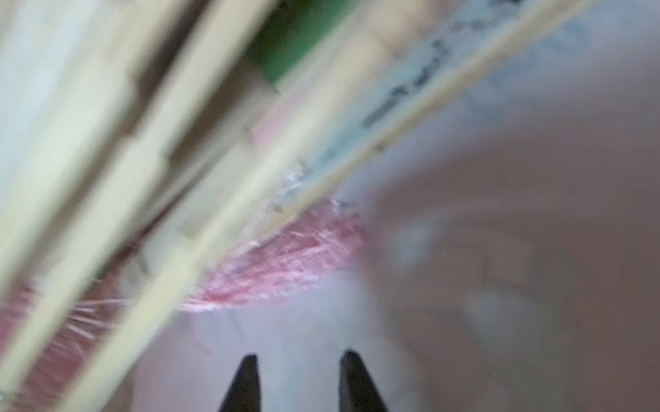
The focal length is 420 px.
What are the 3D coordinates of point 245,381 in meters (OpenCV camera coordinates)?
(-0.017, 0.032, 0.087)

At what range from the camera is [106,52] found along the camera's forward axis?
0.063m

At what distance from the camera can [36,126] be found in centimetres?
7.2

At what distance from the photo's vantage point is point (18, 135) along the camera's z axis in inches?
2.92

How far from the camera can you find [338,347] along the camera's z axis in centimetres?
16.6

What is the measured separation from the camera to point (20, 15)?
0.064 metres

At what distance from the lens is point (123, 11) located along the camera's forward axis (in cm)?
6.0

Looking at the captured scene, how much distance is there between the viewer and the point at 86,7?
61 mm

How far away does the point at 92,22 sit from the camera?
62 millimetres

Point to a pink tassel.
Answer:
[287, 259]
